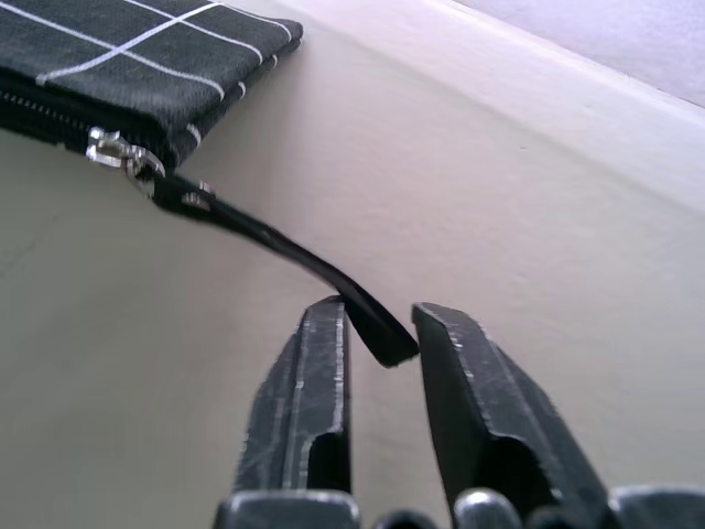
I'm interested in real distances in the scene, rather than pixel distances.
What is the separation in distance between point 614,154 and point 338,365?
16.8 cm

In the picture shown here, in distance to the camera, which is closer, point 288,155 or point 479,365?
point 479,365

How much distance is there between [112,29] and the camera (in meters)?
0.13

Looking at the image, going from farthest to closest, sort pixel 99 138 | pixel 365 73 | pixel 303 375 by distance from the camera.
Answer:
pixel 365 73, pixel 99 138, pixel 303 375

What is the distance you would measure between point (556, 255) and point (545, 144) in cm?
5.4

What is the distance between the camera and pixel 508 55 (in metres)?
0.21

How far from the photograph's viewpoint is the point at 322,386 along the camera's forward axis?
0.06 meters

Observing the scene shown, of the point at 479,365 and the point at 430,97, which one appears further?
the point at 430,97

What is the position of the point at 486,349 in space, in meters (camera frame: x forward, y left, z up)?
(0.073, -0.023, -0.015)

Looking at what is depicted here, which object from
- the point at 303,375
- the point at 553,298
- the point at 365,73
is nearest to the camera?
the point at 303,375

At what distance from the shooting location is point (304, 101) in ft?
0.60

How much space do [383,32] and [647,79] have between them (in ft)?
0.42

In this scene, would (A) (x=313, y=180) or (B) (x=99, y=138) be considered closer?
(B) (x=99, y=138)

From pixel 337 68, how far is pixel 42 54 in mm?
119

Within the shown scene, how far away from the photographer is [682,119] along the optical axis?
0.628ft

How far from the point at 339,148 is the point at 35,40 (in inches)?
3.93

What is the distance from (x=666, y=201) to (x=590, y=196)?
0.099ft

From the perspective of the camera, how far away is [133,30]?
0.14m

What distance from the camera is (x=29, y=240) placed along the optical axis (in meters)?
0.14

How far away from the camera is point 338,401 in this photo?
62 mm

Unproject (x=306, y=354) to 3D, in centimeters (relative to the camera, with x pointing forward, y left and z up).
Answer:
(7.1, 0.7, -1.5)

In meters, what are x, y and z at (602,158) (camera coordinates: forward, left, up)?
(0.177, -0.105, 0.043)

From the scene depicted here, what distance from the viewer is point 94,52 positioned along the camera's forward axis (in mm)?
117
